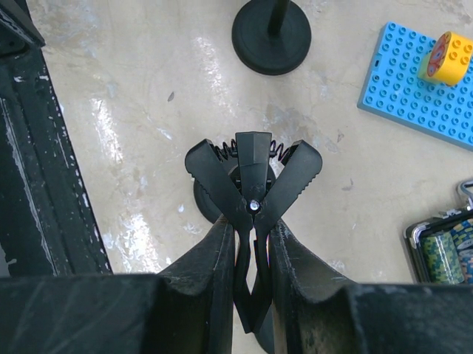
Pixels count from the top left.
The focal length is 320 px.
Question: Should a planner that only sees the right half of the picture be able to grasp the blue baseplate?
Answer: Yes.

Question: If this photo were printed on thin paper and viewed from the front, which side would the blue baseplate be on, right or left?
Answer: Right.

